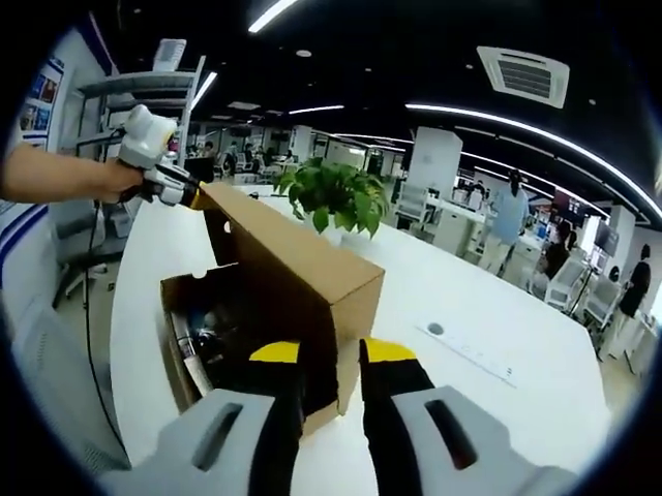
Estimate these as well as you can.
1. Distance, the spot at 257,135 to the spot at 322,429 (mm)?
approx 6833 mm
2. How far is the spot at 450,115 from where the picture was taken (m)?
The spot at 450,115 sits about 3.615 m away.
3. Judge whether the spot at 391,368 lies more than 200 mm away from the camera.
No.
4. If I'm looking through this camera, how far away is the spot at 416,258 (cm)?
The spot at 416,258 sits about 78.4 cm away.
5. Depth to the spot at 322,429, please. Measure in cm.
About 20.3 cm.
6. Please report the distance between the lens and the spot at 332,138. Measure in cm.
The camera is 585.3 cm from the spot at 332,138.
